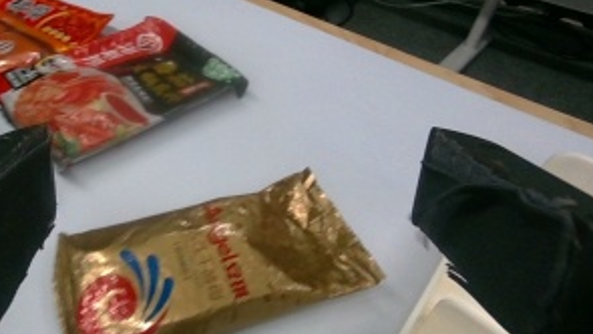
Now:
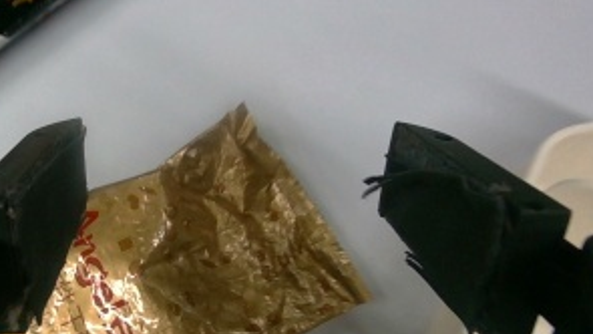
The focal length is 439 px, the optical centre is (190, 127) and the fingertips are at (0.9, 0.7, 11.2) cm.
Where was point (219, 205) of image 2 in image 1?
[291, 220]
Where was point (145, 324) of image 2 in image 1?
[248, 270]
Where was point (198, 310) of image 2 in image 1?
[279, 269]
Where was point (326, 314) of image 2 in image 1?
[356, 286]
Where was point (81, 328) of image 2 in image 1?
[210, 266]
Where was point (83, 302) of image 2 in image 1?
[212, 253]
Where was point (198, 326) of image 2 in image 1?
[279, 277]
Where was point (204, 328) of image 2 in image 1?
[282, 279]
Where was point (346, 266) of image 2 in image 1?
[370, 262]
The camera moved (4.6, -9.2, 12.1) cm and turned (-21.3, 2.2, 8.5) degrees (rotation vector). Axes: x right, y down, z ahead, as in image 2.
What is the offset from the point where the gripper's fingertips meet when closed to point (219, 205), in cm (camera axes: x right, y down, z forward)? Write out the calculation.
In image 1: (291, 220)
Lens distortion: small
Without the rotation = (291, 220) rotated by (21.3, -2.2, -8.5) degrees = (273, 41)
Parallax in y = 41 − 205 = -164 px
Pixels from centre = 41 − 127 = -86 px
Depth = (focal length × move down − pixels from centre × move ahead) / parallax = (439 × (-9.2) − (-86) × 12.1) / (-164) = (-4038.8 − (-1040.6)) / (-164) = -2998.2 / (-164) = 18.3 cm
Right of the camera = (x − centre x) × depth / focal length = (219 − 190) × 18.3 / 439 = 1.2 cm
Down from the camera = (y − centre y) × depth / focal length = (205 − 127) × 18.3 / 439 = 3.3 cm
From the fingertips = (right, down, depth) − fingertips = (1.2, 3.3, 18.3) − (0.9, 0.7, 11.2) = (0.3, 2.6, 7.1) cm
Would closing now pinch that exact spot? no
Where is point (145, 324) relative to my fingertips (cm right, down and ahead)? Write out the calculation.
In image 1: (248, 270)
Lens distortion: small
Without the rotation = (248, 270) rotated by (21.3, -2.2, -8.5) degrees = (236, 94)
Parallax in y = 94 − 324 = -230 px
Pixels from centre = 94 − 127 = -33 px
Depth = (focal length × move down − pixels from centre × move ahead) / parallax = (439 × (-9.2) − (-33) × 12.1) / (-230) = (-4038.8 − (-399.3)) / (-230) = -3639.5 / (-230) = 15.8 cm
Right of the camera = (x − centre x) × depth / focal length = (145 − 190) × 15.8 / 439 = -1.6 cm
Down from the camera = (y − centre y) × depth / focal length = (324 − 127) × 15.8 / 439 = 7.1 cm
From the fingertips = (right, down, depth) − fingertips = (-1.6, 7.1, 15.8) − (0.9, 0.7, 11.2) = (-2.5, 6.4, 4.6) cm
Would closing now pinch that exact spot? no
